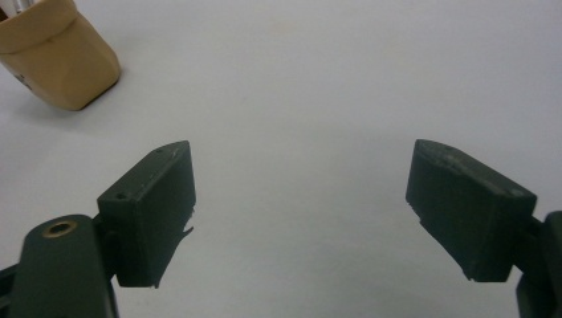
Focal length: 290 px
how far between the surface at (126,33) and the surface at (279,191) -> 10.5 inches
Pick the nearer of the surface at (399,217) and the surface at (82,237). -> The surface at (82,237)
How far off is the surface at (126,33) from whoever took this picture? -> 12.1 inches
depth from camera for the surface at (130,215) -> 2.6 inches
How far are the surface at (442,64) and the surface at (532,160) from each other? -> 3.5 inches
